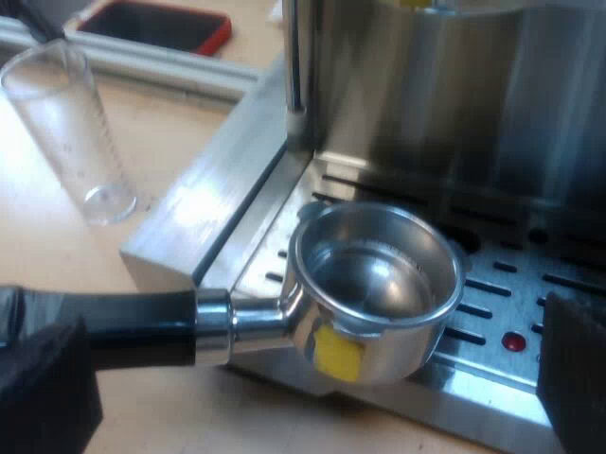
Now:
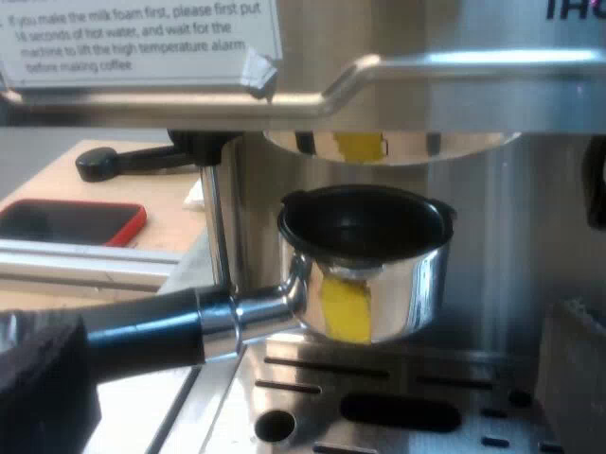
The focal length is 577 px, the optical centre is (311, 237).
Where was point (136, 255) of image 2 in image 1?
[220, 68]
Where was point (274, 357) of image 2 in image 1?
[330, 175]
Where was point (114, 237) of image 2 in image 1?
[201, 46]
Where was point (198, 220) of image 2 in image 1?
[279, 38]
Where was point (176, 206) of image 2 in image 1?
[260, 20]
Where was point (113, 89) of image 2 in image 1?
out of view
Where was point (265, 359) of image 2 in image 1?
[323, 176]
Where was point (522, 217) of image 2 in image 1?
[577, 73]
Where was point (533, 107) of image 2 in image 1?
out of view
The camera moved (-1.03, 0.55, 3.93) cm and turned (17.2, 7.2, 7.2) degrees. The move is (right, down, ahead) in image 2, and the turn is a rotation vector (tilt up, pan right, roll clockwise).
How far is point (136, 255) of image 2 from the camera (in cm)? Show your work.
Same point in image 1: (220, 68)
Lens distortion: small
Corrected for the turn = (220, 68) rotated by (-17.2, -7.2, -7.2) degrees = (139, 260)
Parallax in y = 260 - 255 = 5 px, too small to triangulate
Depth by eye ~ 45.2 cm
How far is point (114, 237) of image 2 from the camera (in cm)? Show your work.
Same point in image 1: (201, 46)
Lens distortion: small
Corrected for the turn = (201, 46) rotated by (-17.2, -7.2, -7.2) degrees = (118, 242)
Parallax in y = 242 - 237 = 5 px, too small to triangulate
Depth by eye ~ 49.5 cm
